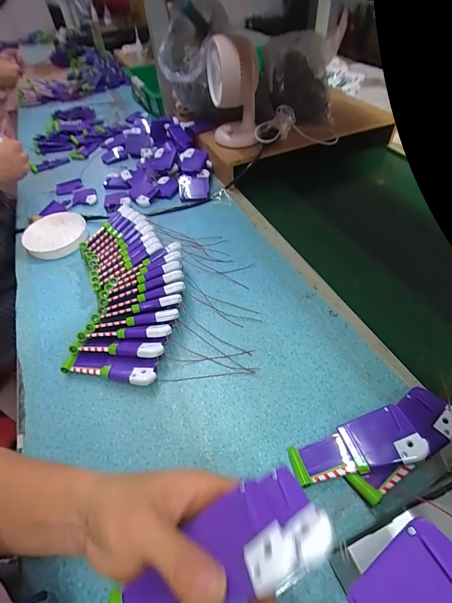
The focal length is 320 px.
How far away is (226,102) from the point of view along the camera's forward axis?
63.4 cm

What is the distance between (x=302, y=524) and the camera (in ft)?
0.599

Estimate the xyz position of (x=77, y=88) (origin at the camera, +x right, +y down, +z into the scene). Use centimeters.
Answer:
(-63.7, -91.5, 137.1)

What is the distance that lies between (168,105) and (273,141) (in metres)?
0.478

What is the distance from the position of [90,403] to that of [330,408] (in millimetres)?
280

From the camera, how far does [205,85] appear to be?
70.0 cm

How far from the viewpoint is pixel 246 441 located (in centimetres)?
33.9

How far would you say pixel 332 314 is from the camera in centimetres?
44.2

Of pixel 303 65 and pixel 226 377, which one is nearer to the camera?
pixel 226 377

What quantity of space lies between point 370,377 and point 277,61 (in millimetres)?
730

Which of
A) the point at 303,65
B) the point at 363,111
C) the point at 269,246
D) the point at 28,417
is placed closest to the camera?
the point at 28,417

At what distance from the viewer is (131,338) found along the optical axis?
402 millimetres

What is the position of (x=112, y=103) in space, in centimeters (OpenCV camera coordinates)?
(-40.4, -70.5, 113.5)

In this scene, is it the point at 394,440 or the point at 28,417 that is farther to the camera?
the point at 28,417

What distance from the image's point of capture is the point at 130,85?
49.98 inches

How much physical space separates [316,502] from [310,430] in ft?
0.219

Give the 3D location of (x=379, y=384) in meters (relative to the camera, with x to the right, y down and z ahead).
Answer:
(0.178, 0.096, 0.369)

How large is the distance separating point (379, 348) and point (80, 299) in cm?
43.4

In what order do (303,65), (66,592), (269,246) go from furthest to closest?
(303,65)
(269,246)
(66,592)

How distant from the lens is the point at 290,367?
0.393 metres

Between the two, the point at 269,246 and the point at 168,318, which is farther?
the point at 269,246

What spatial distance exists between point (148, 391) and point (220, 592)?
0.806 ft

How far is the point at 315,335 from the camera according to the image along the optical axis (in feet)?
1.380
